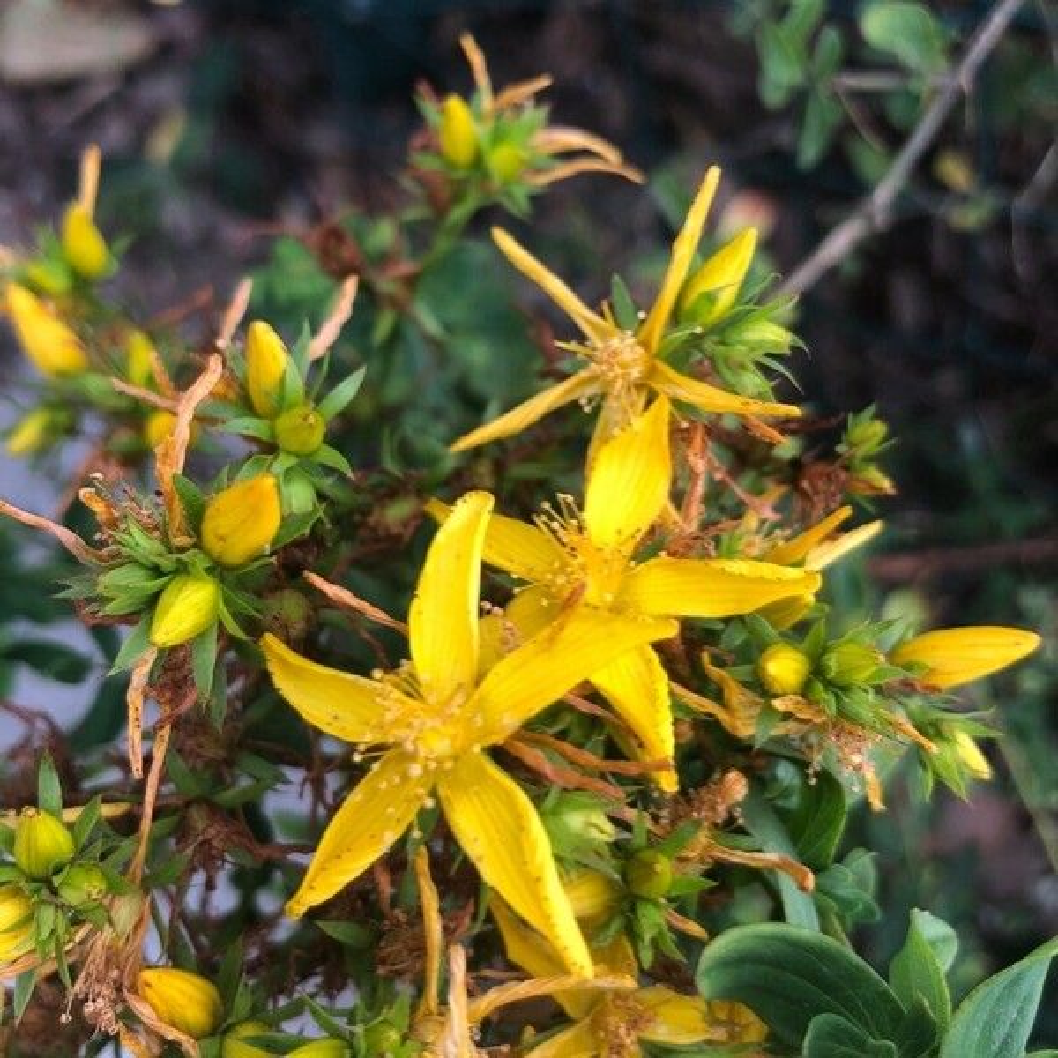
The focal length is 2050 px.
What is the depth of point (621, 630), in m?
0.118
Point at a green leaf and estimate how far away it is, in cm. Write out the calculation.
Pixel: (797, 981)
Edges: (702, 954), (903, 1013)
Size in the image = sqrt((903 - 702)^2 + (1013 - 954)^2) = 209 px
Physical size ≈ 1.3 cm
Depth = focal length * physical size / size in the image = 2050 * 1.3 / 209 = 12.8 cm
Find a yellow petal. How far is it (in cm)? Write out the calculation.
Pixel: (512, 850)
Edges: (457, 762), (589, 976)
Size in the image = sqrt((589 - 457)^2 + (976 - 762)^2) = 251 px
Physical size ≈ 1.5 cm
Depth = focal length * physical size / size in the image = 2050 * 1.5 / 251 = 12.3 cm
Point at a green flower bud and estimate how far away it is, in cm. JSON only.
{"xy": [182, 1000], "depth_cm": 12.4}
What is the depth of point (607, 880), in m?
0.124
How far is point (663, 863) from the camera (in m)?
0.120
